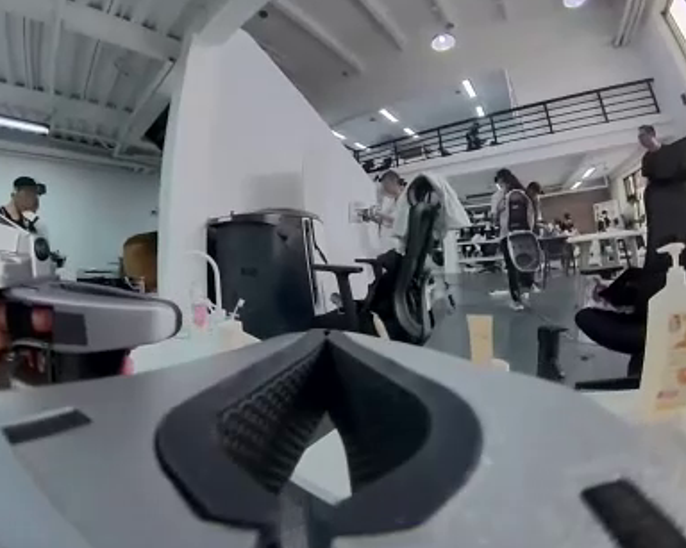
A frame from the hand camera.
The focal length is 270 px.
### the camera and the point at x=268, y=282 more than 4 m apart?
no

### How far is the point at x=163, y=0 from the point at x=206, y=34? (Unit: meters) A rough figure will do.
Roughly 0.5 m.

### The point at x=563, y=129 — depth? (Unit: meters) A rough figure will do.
Roughly 3.7 m.

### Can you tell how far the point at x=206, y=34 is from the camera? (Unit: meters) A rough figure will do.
It's roughly 1.2 m from the lens.

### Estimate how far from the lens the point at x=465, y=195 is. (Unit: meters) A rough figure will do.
Depth: 5.9 m.

